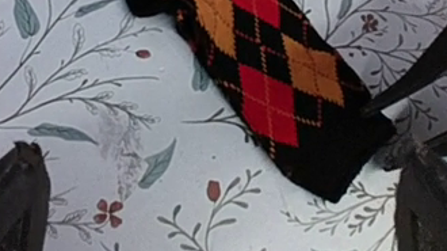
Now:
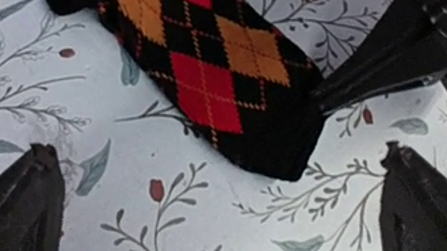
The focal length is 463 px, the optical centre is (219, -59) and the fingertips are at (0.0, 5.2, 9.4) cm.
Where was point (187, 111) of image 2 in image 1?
[249, 121]
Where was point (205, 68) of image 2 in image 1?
[269, 82]
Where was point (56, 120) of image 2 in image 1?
[127, 115]
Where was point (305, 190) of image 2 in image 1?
[347, 207]
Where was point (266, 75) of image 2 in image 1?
[324, 94]
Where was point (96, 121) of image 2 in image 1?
[165, 120]
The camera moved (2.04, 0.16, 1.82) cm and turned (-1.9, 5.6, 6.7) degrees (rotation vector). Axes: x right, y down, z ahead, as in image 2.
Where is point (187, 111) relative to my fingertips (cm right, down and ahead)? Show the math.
In image 1: (249, 121)
Lens distortion: too large to triangulate
Estimated depth ≈ 22.3 cm
Right of the camera ≈ -1.6 cm
Down from the camera ≈ 8.6 cm
From the fingertips = (right, down, depth) - fingertips = (-1.6, 8.6, 22.3) - (0.0, 5.2, 9.4) = (-1.6, 3.4, 12.9) cm
Between the fingers? no
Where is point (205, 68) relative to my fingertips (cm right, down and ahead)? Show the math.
In image 1: (269, 82)
Lens distortion: too large to triangulate
Estimated depth ≈ 23.9 cm
Right of the camera = (x - centre x) × depth / focal length = (205 - 219) × 23.9 / 463 = -0.7 cm
Down from the camera = (y - centre y) × depth / focal length = (68 - (-59)) × 23.9 / 463 = 6.6 cm
From the fingertips = (right, down, depth) - fingertips = (-0.7, 6.6, 23.9) - (0.0, 5.2, 9.4) = (-0.7, 1.4, 14.5) cm
Between the fingers? no
